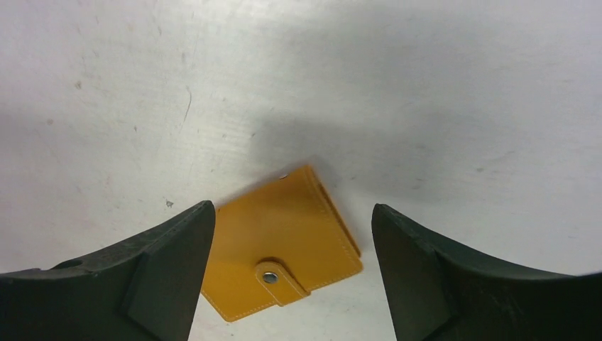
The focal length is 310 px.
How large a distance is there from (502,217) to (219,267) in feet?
0.579

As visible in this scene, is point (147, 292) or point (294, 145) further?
point (294, 145)

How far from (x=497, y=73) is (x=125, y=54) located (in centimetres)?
19.5

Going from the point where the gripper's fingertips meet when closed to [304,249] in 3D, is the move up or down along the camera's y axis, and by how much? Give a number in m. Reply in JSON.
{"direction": "down", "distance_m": 0.029}

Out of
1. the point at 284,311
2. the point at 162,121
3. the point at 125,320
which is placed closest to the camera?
the point at 125,320

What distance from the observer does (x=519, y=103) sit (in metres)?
0.158

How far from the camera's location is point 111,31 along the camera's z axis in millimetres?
162

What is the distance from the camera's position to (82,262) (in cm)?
7.5

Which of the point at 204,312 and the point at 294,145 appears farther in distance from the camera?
the point at 204,312

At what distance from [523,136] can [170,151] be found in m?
0.201

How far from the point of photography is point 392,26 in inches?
5.86

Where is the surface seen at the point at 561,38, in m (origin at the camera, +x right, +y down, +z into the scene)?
(0.125, -0.062, 0.144)

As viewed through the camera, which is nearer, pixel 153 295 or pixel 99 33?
pixel 153 295

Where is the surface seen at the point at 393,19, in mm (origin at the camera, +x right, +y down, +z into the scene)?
(46, -72, 148)

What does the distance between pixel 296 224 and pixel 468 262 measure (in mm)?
113

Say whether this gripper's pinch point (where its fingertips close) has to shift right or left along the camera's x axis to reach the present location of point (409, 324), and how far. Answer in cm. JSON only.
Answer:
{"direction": "right", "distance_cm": 3.9}

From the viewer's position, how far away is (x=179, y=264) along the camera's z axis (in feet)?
0.338

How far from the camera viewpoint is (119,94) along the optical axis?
0.175m

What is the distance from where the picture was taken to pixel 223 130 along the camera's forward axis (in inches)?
7.02

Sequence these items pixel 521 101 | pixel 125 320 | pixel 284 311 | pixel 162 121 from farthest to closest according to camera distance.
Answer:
pixel 284 311, pixel 162 121, pixel 521 101, pixel 125 320

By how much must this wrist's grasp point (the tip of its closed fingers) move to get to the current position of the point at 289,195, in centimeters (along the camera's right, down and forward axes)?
(-0.2, -0.4, 2.5)

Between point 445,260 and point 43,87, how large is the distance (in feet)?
0.730

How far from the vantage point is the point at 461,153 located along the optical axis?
0.562 feet

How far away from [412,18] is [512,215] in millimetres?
130

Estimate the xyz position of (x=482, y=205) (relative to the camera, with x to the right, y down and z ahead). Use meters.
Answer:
(0.110, 0.021, 0.182)

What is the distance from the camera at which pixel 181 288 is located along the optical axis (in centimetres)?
10.5

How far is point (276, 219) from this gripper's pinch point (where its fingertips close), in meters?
0.032
